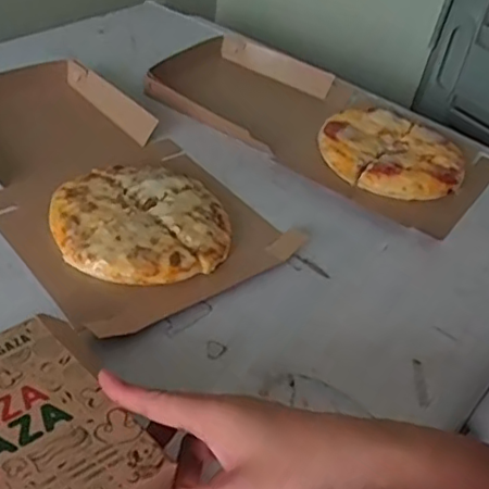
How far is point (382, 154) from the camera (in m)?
0.670
